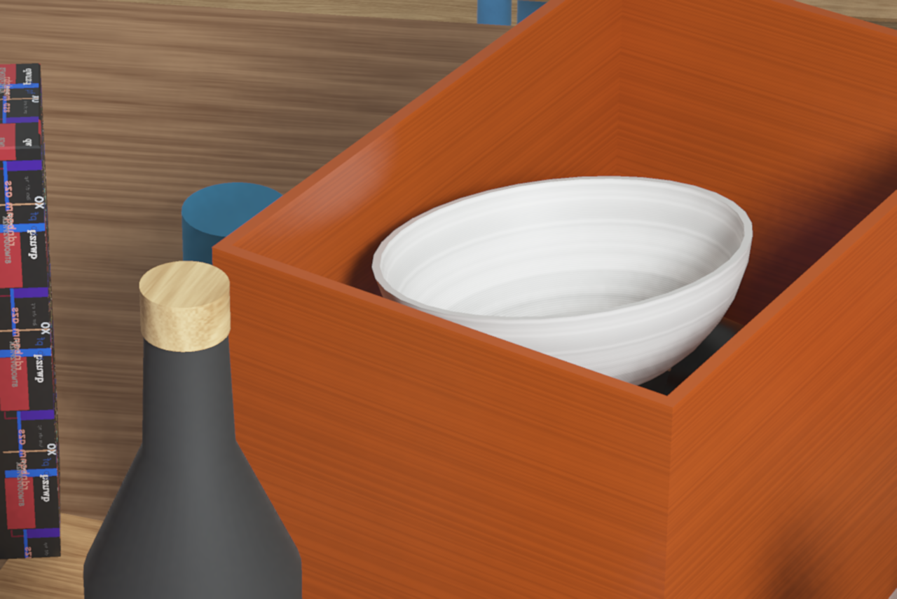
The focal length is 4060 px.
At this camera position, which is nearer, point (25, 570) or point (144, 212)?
point (25, 570)

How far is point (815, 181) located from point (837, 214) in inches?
0.68

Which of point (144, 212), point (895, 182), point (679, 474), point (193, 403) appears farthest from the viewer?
point (144, 212)

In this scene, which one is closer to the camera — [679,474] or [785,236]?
[679,474]

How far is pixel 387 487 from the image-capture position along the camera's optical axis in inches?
60.28

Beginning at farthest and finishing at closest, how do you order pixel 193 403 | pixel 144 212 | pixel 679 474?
pixel 144 212 > pixel 679 474 > pixel 193 403

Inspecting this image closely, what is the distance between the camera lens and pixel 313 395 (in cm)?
153.1

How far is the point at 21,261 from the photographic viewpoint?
1655mm

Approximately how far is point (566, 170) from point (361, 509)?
0.259 m

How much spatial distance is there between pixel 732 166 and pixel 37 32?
1.725 ft

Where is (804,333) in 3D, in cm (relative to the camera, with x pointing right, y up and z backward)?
(13.3, -1.3, -151.7)

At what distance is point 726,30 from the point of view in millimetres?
1723

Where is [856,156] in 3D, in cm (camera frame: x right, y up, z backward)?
(17.2, 6.0, -171.4)

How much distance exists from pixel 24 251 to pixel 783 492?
0.332 metres

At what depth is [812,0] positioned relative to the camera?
3.214 meters

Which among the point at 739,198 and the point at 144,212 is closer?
the point at 739,198

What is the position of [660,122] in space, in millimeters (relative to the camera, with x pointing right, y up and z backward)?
(92, 77, -1764)

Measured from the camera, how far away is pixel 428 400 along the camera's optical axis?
59.01 inches

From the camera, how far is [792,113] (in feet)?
5.652

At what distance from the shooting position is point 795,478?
1552 mm

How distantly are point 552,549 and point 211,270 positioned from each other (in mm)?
210

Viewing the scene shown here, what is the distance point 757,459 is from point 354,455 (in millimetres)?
152

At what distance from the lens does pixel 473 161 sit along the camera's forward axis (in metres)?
1.673
